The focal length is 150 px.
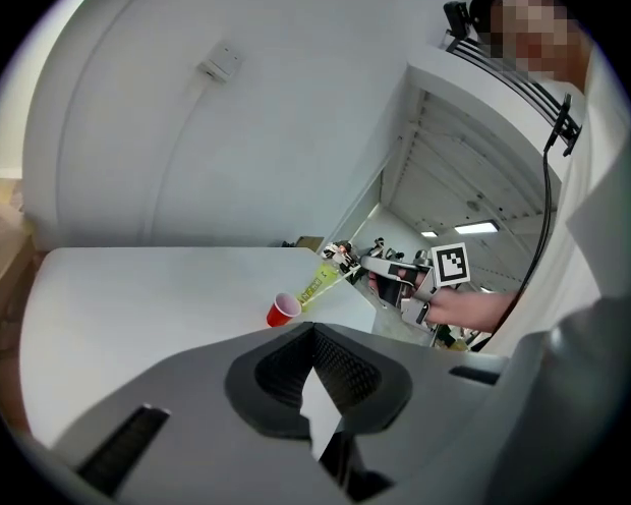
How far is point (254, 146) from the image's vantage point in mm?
441

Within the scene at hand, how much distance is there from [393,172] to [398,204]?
7.045 feet

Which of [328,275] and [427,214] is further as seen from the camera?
[427,214]

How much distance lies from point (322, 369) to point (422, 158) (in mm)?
2984

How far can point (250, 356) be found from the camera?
0.062 metres

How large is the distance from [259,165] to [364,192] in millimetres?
1645

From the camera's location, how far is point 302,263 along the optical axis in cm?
78.9

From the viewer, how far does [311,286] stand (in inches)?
17.18

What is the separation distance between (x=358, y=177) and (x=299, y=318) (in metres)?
1.466

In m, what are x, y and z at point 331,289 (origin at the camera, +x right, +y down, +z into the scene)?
(0.077, 0.180, 0.729)

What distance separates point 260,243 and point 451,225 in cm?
429.7

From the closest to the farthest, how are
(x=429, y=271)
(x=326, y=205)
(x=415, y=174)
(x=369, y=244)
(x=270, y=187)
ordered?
(x=429, y=271) → (x=270, y=187) → (x=326, y=205) → (x=415, y=174) → (x=369, y=244)

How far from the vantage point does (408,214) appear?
4.358m

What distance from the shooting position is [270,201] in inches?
27.63

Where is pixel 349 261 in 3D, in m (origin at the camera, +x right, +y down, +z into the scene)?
(0.782, 0.199, 3.471)

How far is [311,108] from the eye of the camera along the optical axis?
19.04 inches

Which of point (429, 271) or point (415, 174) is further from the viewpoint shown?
point (415, 174)

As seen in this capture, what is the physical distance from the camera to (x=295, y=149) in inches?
23.33

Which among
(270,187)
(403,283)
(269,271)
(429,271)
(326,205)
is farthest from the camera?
(326,205)

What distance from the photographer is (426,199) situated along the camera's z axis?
296.4 centimetres

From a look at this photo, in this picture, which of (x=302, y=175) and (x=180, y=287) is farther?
(x=302, y=175)

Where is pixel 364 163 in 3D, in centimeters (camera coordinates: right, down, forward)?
(47.6, -85.5, 131.8)

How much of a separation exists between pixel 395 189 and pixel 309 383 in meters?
4.418
